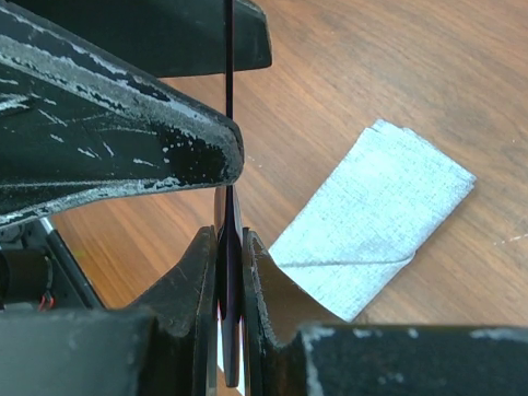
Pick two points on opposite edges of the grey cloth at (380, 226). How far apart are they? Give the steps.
Physical span: about 8.7 cm
Opposite edges: (325, 181), (414, 253)
Apparent span = sqrt((414 - 325)^2 + (253 - 181)^2) = 114 px
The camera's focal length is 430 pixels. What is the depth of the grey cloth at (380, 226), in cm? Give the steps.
Depth = focal length * physical span / apparent span = 430 * 8.7 / 114 = 32.8 cm
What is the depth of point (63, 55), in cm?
6.2
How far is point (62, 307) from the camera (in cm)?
49.5
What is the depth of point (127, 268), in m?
0.467
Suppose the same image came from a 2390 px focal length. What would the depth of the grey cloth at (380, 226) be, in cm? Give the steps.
Depth = focal length * physical span / apparent span = 2390 * 8.7 / 114 = 182.4 cm
